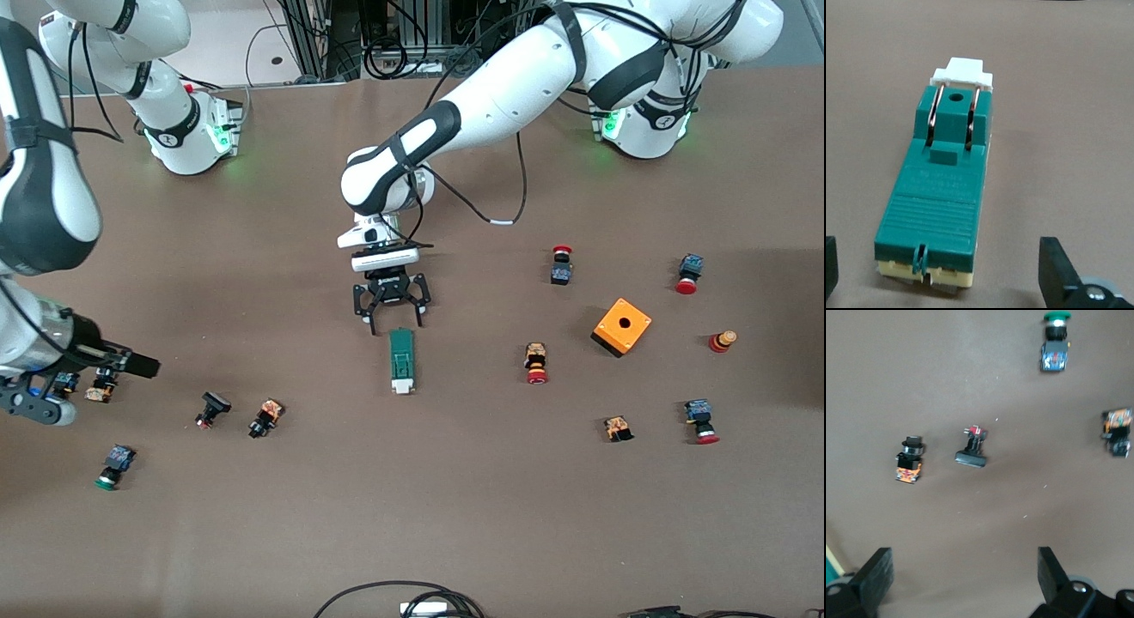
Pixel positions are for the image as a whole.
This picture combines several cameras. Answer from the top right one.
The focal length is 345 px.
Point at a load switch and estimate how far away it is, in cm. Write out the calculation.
Location: (942, 185)
Opposite edges: (902, 166), (984, 176)
Size in the image = √((984 - 902)² + (176 - 166)²) = 83 px
Physical size ≈ 4.3 cm
Distance from the camera = focal length × physical size / size in the image = 345 × 4.3 / 83 = 17.9 cm
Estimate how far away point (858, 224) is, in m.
0.186
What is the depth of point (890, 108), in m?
0.274
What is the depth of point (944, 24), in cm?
42.1
